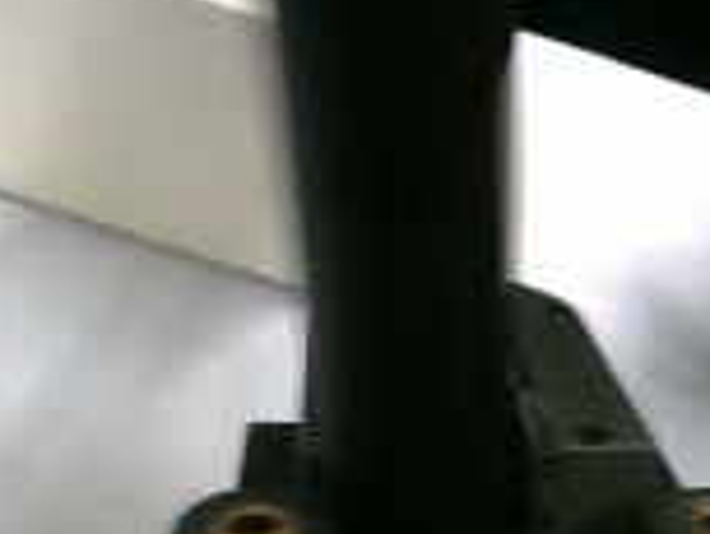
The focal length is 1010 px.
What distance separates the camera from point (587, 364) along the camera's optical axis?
0.323ft

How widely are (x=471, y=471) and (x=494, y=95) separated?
2.7 centimetres

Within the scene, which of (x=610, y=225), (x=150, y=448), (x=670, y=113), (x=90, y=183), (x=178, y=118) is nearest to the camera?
(x=150, y=448)

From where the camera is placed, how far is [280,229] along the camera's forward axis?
12.23 inches

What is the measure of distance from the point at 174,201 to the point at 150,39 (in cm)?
5.5

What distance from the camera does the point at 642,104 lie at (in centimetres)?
46.9

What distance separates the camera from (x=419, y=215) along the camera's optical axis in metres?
0.065

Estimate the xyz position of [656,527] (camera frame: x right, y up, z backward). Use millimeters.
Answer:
(22, -19, -73)

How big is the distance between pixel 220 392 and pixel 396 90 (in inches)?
9.31

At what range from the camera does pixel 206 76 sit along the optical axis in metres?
0.279

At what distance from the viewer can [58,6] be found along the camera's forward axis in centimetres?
27.7

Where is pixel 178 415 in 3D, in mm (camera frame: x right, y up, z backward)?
(-49, -42, -280)

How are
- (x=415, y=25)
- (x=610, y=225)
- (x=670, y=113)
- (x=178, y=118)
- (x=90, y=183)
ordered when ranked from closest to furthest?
(x=415, y=25) < (x=178, y=118) < (x=90, y=183) < (x=610, y=225) < (x=670, y=113)

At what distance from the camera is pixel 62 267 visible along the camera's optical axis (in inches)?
12.41

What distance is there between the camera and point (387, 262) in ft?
0.218

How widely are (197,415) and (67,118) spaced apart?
0.097 m

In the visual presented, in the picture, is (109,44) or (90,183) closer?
(109,44)

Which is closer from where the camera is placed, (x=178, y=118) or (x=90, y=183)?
(x=178, y=118)

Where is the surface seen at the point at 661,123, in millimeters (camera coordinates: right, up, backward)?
(138, 64, -461)

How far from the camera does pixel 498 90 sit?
0.065m

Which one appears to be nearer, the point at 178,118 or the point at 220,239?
the point at 178,118

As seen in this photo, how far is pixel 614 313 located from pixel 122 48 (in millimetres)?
187
